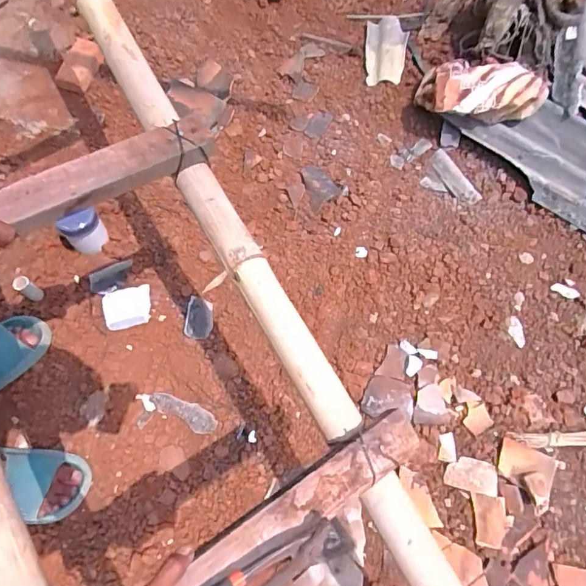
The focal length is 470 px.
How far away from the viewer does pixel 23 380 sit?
0.99m

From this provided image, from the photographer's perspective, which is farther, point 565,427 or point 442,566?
point 565,427

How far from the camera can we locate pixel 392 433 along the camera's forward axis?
21.68 inches

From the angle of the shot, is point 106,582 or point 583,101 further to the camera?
point 583,101

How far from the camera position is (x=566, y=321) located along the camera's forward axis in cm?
104.5

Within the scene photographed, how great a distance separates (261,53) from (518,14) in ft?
2.20

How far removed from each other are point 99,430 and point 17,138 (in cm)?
84.0

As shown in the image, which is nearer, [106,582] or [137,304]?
[106,582]

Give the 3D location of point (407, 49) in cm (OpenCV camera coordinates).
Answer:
(32.2, -68.9, 129.4)

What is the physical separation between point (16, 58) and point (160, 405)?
1151 mm

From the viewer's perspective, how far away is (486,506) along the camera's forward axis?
2.997ft

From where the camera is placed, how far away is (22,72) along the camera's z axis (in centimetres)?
131.8

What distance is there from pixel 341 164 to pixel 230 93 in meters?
0.38

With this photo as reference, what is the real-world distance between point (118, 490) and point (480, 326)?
821mm

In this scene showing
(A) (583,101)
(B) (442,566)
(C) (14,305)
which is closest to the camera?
(B) (442,566)

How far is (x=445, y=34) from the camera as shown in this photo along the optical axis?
131.2cm

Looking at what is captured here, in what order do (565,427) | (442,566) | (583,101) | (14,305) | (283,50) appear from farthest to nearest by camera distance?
1. (283,50)
2. (583,101)
3. (14,305)
4. (565,427)
5. (442,566)

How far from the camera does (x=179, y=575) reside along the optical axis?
0.45 meters

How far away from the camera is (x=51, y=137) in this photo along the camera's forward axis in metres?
1.25

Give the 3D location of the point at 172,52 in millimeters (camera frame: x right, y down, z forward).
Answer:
(-358, -711, 1329)

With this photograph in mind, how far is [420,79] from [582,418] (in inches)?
35.74

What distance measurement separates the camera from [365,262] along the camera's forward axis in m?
1.10

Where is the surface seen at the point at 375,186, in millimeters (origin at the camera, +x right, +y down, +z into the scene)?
(209, -271, 1178)
